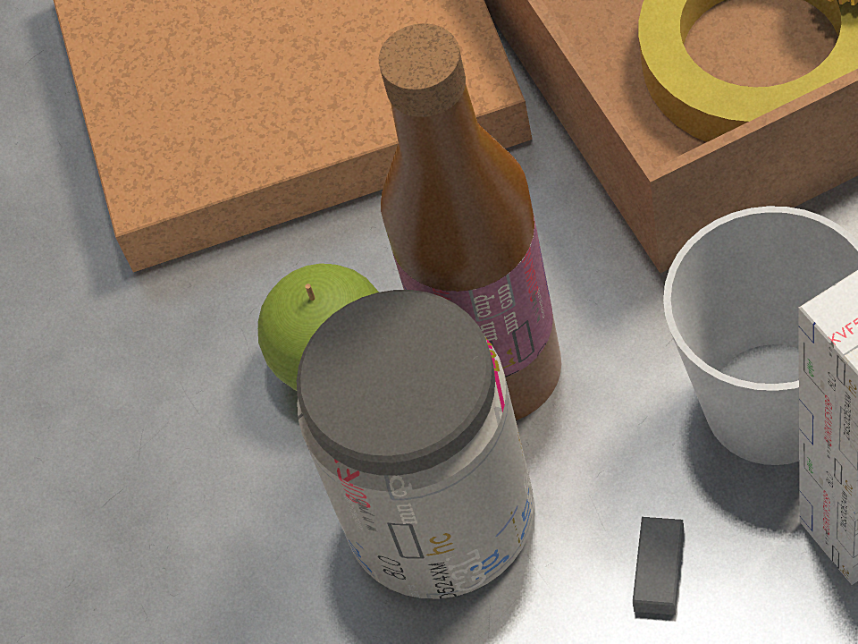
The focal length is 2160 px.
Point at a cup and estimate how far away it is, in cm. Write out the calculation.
Location: (752, 319)
Edges: (713, 431), (782, 207)
Span in the image = √((782 - 713)² + (431 - 207)²) = 234 px
Real span ≈ 10.4 cm
Distance = focal length × real span / span in the image = 2160 × 10.4 / 234 = 96.0 cm
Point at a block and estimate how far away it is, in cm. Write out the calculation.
Location: (658, 565)
Edges: (653, 613), (662, 518)
Span in the image = √((662 - 653)² + (613 - 518)²) = 95 px
Real span ≈ 4.1 cm
Distance = focal length × real span / span in the image = 2160 × 4.1 / 95 = 93.2 cm
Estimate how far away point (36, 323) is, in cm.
103.5
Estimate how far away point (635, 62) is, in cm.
105.7
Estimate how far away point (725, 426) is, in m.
0.915
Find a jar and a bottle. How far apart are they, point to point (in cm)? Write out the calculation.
Jar: at (416, 443), depth ≈ 82.3 cm
Bottle: at (465, 212), depth ≈ 83.9 cm
Difference in the image plane ≈ 9.1 cm
Depth difference = 83.9 - 82.3 = 1.6 cm
Distance = √(difference in the image plane² + depth difference²) = √(9.1² + 1.6²) = 9.2 cm
